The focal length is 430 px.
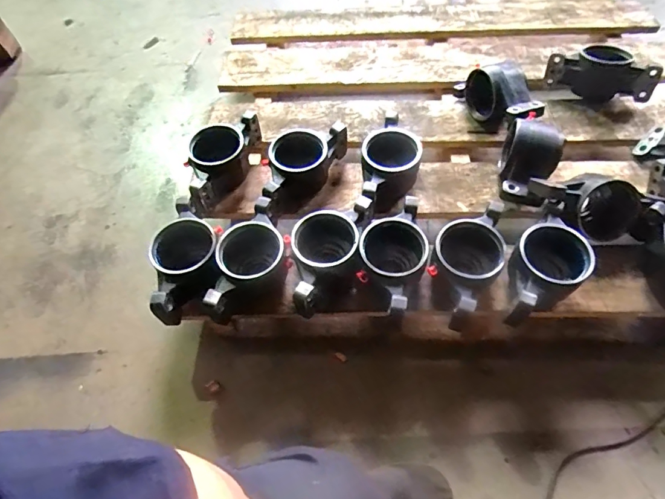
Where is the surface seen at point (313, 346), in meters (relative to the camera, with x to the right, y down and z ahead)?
(-0.038, 0.193, 0.853)

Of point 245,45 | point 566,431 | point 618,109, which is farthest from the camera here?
point 245,45

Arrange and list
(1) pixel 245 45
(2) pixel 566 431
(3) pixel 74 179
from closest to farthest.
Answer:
1. (2) pixel 566 431
2. (3) pixel 74 179
3. (1) pixel 245 45

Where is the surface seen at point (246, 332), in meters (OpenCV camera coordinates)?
(-0.172, 0.165, 0.855)

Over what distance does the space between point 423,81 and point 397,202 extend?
45.4 cm

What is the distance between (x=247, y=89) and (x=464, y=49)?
0.61m

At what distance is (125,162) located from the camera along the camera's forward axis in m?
1.17

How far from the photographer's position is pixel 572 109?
102.9cm

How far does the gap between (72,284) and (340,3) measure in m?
1.38

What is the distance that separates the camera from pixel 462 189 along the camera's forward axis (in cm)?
90.8

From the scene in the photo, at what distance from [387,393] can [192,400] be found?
1.203 feet

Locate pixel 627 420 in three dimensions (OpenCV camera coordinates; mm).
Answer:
(514, 297, 745)

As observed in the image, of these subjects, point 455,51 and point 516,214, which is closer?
point 516,214

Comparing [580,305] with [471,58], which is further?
[471,58]

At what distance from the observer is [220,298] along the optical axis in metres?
0.70

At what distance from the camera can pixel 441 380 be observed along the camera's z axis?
80.7 centimetres

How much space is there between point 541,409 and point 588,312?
7.62 inches

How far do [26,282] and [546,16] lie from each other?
5.082ft

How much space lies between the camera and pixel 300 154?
84.0 cm

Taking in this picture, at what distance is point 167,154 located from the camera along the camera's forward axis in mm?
1185

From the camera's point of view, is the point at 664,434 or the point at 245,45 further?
the point at 245,45

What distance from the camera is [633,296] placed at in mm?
762

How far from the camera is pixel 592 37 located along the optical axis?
1.22 meters
